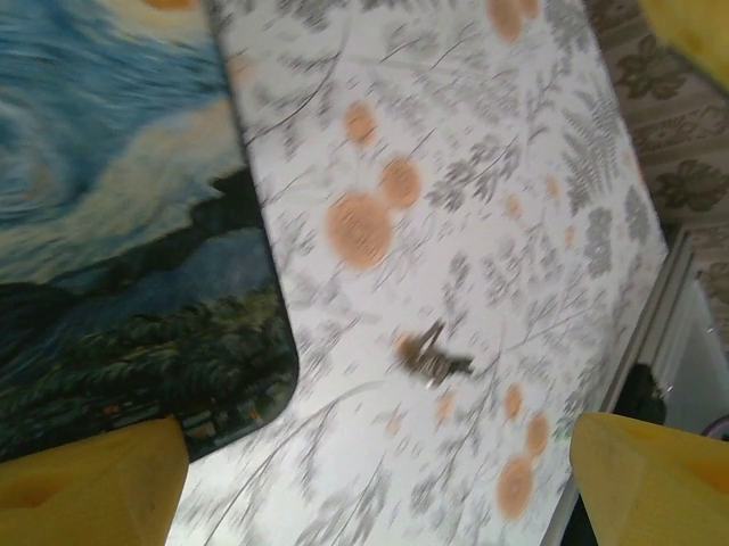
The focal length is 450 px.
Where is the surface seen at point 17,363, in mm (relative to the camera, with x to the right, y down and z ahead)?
(-63, 16, 79)

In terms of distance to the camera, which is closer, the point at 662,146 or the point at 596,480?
the point at 596,480

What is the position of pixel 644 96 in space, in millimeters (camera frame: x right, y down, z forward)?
(294, -189, 467)

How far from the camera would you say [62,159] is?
85 millimetres

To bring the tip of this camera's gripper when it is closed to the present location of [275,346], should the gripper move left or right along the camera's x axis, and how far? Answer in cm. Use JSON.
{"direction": "left", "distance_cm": 2.5}

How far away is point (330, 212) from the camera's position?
0.214 m

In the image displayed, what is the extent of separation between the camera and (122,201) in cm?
9.1

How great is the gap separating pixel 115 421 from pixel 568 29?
441mm

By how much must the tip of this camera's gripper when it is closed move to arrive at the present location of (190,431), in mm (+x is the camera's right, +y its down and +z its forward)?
(-40, 0, 2)

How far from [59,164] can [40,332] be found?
0.032 m

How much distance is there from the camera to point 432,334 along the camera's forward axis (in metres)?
0.251

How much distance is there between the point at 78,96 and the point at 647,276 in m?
0.499

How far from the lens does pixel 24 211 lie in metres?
0.081

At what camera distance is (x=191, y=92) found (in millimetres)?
102

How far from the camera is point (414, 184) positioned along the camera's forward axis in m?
0.251

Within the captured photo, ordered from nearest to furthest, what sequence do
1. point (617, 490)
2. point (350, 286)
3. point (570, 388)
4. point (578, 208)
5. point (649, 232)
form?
point (617, 490) < point (350, 286) < point (570, 388) < point (578, 208) < point (649, 232)

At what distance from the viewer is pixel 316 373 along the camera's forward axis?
20.3cm

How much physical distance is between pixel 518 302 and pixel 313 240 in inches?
6.56

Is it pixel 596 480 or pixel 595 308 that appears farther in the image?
pixel 595 308

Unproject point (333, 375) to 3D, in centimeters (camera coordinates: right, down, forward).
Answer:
(-1.7, 4.8, 20.9)

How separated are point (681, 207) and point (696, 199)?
17 mm

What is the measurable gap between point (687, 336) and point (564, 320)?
0.895 feet

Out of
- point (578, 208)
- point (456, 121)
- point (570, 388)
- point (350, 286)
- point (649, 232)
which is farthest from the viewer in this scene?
point (649, 232)

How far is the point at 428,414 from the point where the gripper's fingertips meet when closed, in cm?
16.2

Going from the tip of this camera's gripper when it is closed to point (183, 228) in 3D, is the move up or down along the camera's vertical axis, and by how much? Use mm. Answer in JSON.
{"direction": "up", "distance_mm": 45}

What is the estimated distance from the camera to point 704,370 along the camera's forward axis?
53.7cm

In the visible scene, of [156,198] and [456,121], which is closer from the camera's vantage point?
[156,198]
